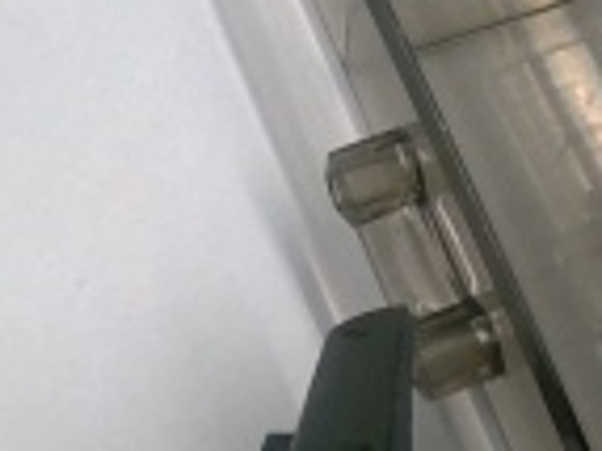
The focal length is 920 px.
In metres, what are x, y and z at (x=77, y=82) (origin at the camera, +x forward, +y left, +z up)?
(0.143, 0.032, 0.021)

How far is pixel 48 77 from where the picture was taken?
143 millimetres

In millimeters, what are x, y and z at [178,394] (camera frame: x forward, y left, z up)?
(127, 16, -23)

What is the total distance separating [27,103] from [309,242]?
4.5 centimetres

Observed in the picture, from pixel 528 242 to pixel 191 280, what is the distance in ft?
0.160

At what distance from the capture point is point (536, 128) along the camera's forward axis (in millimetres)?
145

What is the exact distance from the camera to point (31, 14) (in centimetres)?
14.6

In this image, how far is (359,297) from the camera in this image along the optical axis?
132 millimetres

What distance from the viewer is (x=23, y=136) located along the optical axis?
139 millimetres

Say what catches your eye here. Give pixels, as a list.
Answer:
- small clear handle [418,263]

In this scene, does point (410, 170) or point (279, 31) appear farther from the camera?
point (279, 31)

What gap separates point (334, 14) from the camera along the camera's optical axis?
0.467 feet

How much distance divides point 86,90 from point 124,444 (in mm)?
53

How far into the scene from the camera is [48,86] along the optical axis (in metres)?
0.142

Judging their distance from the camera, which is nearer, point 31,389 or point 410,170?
point 410,170

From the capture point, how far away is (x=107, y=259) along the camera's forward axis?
13.3cm
